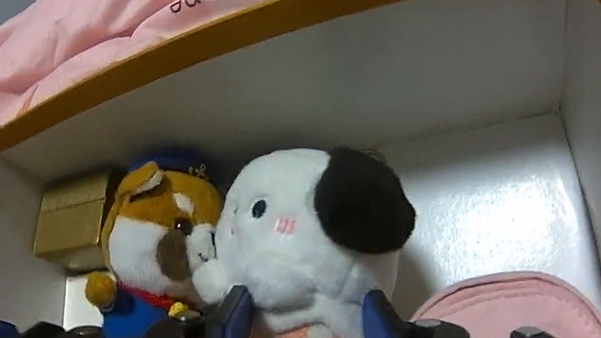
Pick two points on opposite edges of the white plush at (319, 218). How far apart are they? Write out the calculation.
Actual size ≈ 7.1 cm
Opposite edges: (272, 331), (349, 150)
Apparent size = √((349 − 272)² + (331 − 150)²) = 197 px
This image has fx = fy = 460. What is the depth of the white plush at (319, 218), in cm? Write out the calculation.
Depth = focal length × actual size ÷ apparent size = 460 × 7.1 ÷ 197 = 16.6 cm
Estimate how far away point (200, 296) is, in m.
0.185
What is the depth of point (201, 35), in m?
0.158
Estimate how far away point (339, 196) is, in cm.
15.1
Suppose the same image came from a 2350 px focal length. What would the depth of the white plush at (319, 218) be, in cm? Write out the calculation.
Depth = focal length × actual size ÷ apparent size = 2350 × 7.1 ÷ 197 = 84.7 cm
